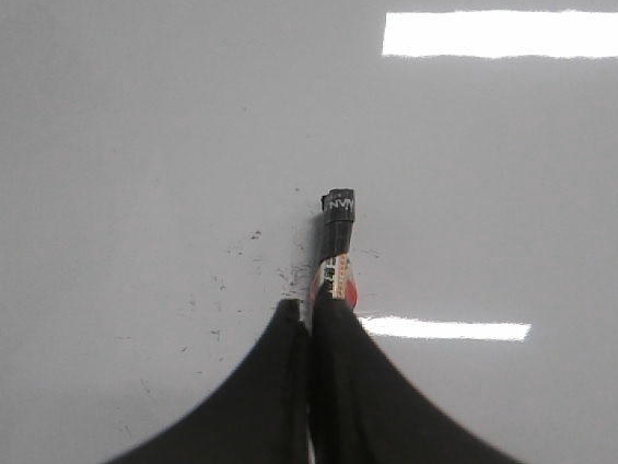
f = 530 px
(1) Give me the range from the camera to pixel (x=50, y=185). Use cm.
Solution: 35.8 cm
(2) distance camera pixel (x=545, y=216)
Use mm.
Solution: 354 mm
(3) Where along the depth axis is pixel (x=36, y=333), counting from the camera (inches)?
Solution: 13.3 in
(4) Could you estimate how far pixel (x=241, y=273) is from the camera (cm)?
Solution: 34.6 cm
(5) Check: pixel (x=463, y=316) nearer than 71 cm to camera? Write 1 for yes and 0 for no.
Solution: 1
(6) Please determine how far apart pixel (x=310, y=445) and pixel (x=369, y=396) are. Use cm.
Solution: 2.7 cm
